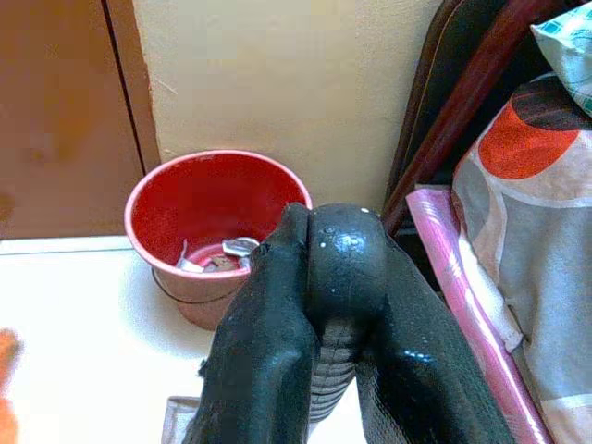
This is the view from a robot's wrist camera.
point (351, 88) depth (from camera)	0.640 metres
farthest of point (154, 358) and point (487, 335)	Point (154, 358)
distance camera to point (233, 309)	0.064 metres
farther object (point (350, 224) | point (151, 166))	Point (151, 166)
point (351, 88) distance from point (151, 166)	0.403 metres
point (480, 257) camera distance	0.544 metres
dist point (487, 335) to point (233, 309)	0.531 metres
